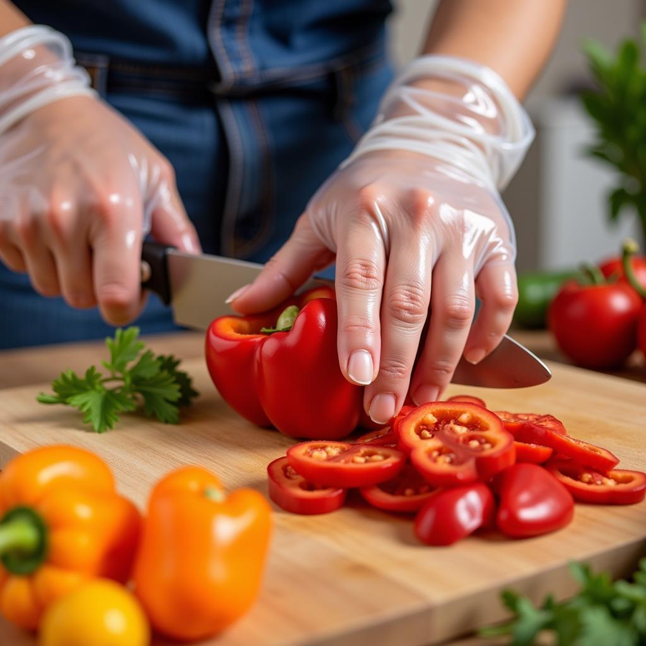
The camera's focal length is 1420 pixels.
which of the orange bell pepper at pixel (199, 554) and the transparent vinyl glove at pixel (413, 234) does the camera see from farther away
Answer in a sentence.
In this photo, of the orange bell pepper at pixel (199, 554) and the transparent vinyl glove at pixel (413, 234), the more distant one is the transparent vinyl glove.
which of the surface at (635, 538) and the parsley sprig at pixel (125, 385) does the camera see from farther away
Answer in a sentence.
In this photo, of the surface at (635, 538) and the parsley sprig at pixel (125, 385), the more distant one is the parsley sprig at pixel (125, 385).
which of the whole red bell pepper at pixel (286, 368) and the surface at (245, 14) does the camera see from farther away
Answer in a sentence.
In this photo, of the whole red bell pepper at pixel (286, 368) and the surface at (245, 14), the more distant one is the surface at (245, 14).
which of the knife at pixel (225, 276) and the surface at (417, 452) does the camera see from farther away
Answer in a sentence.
In this photo, of the knife at pixel (225, 276) and the surface at (417, 452), the more distant one is the knife at pixel (225, 276).
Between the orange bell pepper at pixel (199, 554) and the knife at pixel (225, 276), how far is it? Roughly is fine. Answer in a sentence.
As the crow flies, the knife at pixel (225, 276) to the orange bell pepper at pixel (199, 554) is 31 centimeters.
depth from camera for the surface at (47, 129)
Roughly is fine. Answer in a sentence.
Seen from the camera, the surface at (47, 129) lies at a depth of 82 centimeters.
